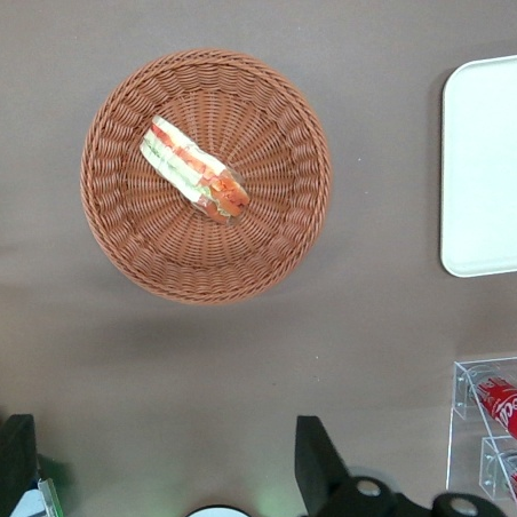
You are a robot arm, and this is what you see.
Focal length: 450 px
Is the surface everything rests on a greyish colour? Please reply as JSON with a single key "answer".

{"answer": "yes"}

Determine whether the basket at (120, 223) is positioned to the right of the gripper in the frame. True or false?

false

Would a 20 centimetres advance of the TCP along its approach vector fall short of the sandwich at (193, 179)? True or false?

true

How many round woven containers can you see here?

There is one round woven container.

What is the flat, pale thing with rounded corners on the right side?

A white tray

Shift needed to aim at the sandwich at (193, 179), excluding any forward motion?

0.6 centimetres right and 10.6 centimetres up

